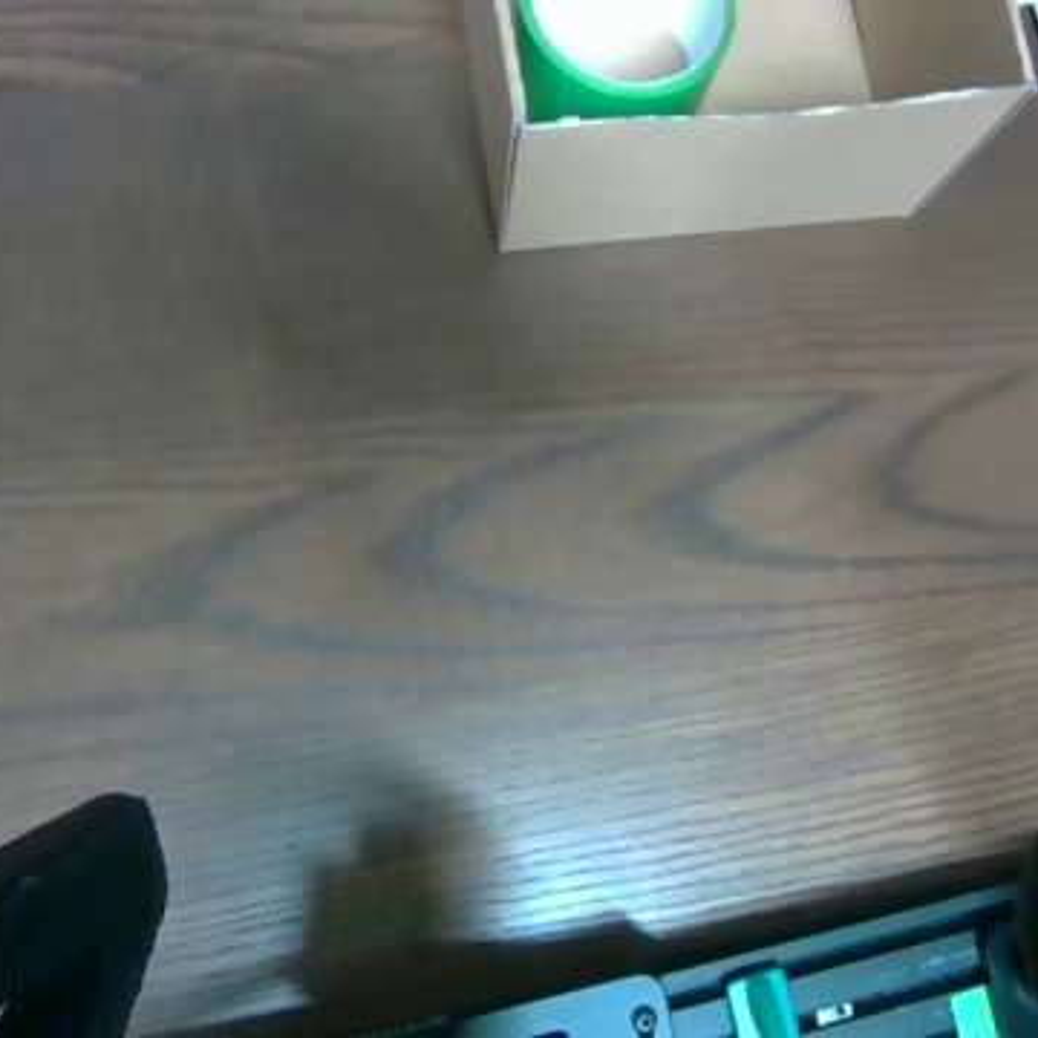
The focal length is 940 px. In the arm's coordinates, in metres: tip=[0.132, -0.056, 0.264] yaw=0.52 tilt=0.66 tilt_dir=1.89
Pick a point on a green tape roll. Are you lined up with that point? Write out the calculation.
Green tape roll: at (632, 53)
Going straight down, the gripper lands at: (474, 735)
Offset right in the image ≈ 0.060 m
Offset up in the image ≈ 0.301 m
Image right, in the arm's axes = (cos(yaw), sin(yaw)) = (cos(0.52), sin(0.52)) = (0.868, 0.497)
Image up, in the arm's axes = (-sin(yaw), cos(yaw)) = (-0.497, 0.868)
Move = offset right · image right + offset up · image up = 0.060 · (0.868, 0.497) + 0.301 · (-0.497, 0.868) = (-0.098, 0.291) m
Target = tip + move = (0.132, -0.056) + (-0.098, 0.291) = (0.034, 0.235) m
Length of the move = √((-0.098)² + 0.291²) = 0.307 m
Lined up (within 0.02 m)? 0.307 ≥ 0.02, so no
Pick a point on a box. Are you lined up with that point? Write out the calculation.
Box: at (877, 56)
Going straight down, the gripper lands at: (474, 735)
Offset right in the image ≈ 0.172 m
Offset up in the image ≈ 0.307 m
Image right, in the arm's axes = (cos(yaw), sin(yaw)) = (cos(0.52), sin(0.52)) = (0.868, 0.497)
Image up, in the arm's axes = (-sin(yaw), cos(yaw)) = (-0.497, 0.868)
Move = offset right · image right + offset up · image up = 0.172 · (0.868, 0.497) + 0.307 · (-0.497, 0.868) = (-0.003, 0.352) m
Target = tip + move = (0.132, -0.056) + (-0.003, 0.352) = (0.129, 0.296) m
Length of the move = √((-0.003)² + 0.352²) = 0.352 m
Lined up (within 0.02 m)? 0.352 ≥ 0.02, so no
